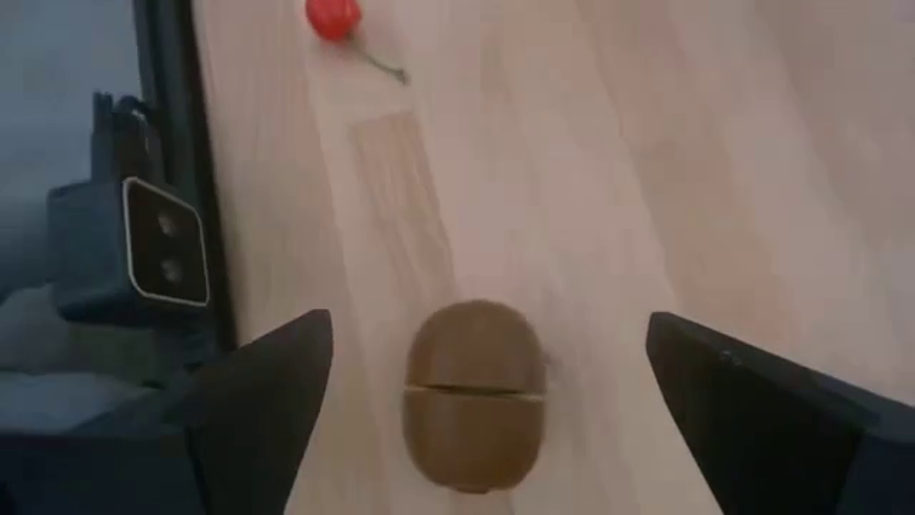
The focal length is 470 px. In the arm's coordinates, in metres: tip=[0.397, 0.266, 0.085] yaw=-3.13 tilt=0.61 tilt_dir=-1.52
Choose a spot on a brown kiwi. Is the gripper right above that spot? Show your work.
Brown kiwi: at (475, 394)
Spot straight below the gripper: (490, 347)
Offset right in the image ~ -0.006 m
Offset up in the image ~ -0.016 m
Image right, in the arm's axes = (cos(yaw), sin(yaw)) = (cos(-3.13), sin(-3.13)) = (-1.000, -0.012)
Image up, in the arm's axes = (-sin(yaw), cos(yaw)) = (0.012, -1.000)
Move = offset right * image right + offset up * image up = -0.006 * (-1.000, -0.012) + (-0.016) * (0.012, -1.000) = (0.006, 0.016) m
New position = tip + move = (0.397, 0.266) + (0.006, 0.016) = (0.403, 0.282) m
Length of the move = sqrt(0.006**2 + 0.016**2) = 0.017 m
Lined up (within 0.02 m)? 0.017 < 0.02, so yes
